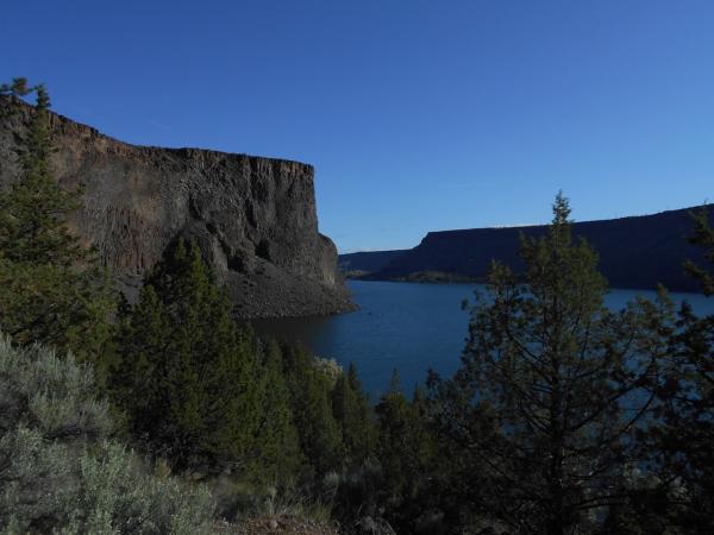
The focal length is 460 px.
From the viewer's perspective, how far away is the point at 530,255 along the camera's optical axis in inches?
381

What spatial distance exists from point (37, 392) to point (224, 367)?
9633 millimetres

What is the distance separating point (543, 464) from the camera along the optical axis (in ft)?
29.4

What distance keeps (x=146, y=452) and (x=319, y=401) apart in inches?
745

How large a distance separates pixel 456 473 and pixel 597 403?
3288 mm

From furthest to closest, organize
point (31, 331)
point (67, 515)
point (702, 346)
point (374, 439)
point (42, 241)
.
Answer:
point (374, 439), point (42, 241), point (31, 331), point (702, 346), point (67, 515)

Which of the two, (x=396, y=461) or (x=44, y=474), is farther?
(x=396, y=461)

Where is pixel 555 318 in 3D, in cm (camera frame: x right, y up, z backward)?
(401, -102, -923)

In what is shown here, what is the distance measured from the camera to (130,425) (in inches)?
493

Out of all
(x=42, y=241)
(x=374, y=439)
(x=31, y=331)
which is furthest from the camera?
(x=374, y=439)

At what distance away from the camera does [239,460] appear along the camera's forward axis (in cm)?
1496

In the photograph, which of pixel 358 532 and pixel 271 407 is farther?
pixel 271 407

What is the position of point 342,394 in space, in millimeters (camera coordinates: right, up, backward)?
(-1255, -10689, -38531)

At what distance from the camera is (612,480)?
27.3ft

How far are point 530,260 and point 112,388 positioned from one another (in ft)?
39.0

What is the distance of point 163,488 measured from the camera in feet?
12.8

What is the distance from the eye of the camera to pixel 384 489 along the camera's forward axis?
39.2ft

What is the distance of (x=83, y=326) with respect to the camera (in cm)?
1225

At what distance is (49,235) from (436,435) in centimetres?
1321

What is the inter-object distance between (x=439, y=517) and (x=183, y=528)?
836 cm

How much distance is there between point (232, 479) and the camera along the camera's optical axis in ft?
44.4

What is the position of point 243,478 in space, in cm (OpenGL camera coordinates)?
(-342, -636, -1377)

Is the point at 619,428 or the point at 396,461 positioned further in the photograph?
the point at 396,461
